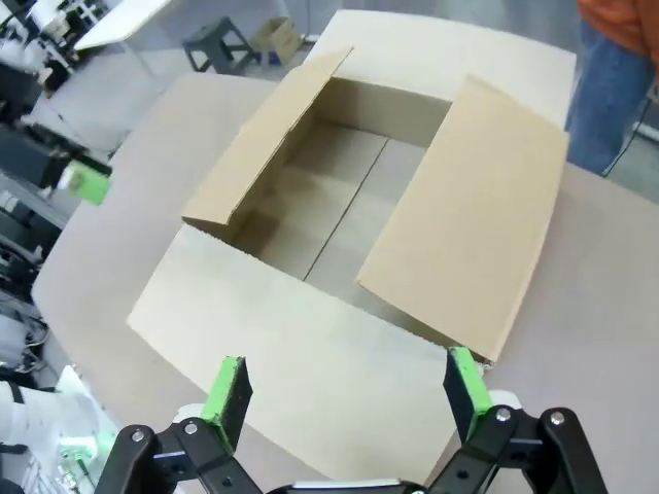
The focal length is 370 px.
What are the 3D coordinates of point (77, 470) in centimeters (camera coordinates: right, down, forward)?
(-48.3, 41.2, 51.0)

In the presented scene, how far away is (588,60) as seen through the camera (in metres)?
0.663

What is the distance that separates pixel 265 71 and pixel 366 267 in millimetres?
1945

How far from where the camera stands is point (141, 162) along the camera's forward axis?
633 mm

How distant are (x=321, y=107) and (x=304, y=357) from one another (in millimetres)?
360

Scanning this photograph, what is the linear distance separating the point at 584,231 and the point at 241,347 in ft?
1.297

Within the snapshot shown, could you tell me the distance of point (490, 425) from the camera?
0.088 metres

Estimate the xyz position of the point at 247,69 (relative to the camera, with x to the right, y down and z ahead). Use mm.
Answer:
(-472, -1068, 1925)

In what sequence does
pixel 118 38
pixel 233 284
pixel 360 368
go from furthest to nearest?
pixel 118 38, pixel 233 284, pixel 360 368

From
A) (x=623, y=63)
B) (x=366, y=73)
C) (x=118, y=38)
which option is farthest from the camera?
(x=118, y=38)

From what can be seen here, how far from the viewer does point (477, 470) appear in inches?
2.89

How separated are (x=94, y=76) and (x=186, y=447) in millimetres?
4150

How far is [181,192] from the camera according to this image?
0.561 m

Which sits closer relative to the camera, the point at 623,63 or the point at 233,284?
the point at 233,284

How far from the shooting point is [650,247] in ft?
1.090

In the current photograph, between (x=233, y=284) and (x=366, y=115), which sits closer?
(x=233, y=284)

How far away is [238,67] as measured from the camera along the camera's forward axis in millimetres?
1888

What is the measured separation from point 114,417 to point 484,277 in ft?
1.645

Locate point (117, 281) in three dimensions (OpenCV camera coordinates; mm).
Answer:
(-336, 41, 526)

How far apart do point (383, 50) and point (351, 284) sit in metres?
0.293

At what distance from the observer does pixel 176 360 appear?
0.329 meters

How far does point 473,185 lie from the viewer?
0.948ft

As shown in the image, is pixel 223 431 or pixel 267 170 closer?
pixel 223 431
